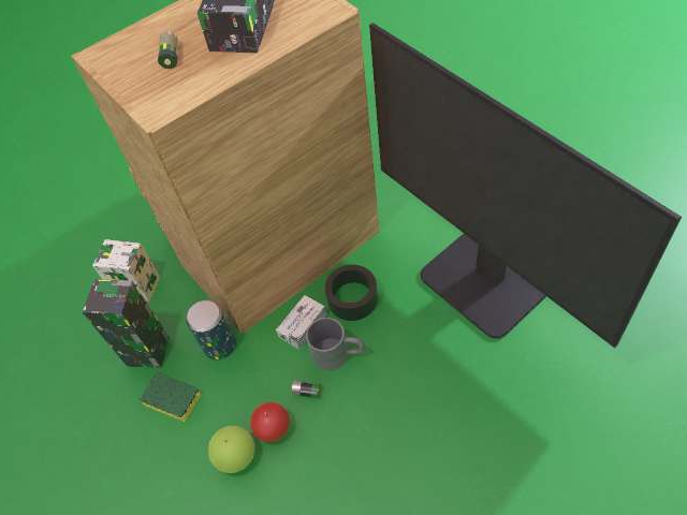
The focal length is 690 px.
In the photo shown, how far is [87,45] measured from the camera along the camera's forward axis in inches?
76.01

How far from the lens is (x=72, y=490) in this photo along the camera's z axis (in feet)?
4.007

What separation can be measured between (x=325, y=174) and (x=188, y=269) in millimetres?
396

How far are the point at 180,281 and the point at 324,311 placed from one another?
0.321 meters

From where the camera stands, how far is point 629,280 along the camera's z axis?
0.995 metres

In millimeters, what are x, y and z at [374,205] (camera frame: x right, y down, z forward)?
(62, -105, 1389)

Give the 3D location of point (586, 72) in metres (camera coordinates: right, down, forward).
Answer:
(0.610, -0.465, 1.690)

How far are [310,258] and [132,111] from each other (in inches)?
20.04

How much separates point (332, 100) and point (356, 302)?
0.405 metres

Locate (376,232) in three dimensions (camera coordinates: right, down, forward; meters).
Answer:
(0.070, -0.054, 1.462)

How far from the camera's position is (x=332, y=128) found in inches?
45.21

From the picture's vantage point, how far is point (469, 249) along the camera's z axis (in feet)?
4.631

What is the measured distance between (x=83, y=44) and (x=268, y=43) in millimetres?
1153

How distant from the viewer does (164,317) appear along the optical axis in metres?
1.405

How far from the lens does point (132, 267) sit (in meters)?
1.342

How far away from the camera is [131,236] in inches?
60.30

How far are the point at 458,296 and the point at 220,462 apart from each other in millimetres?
543

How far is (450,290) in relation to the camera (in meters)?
1.361
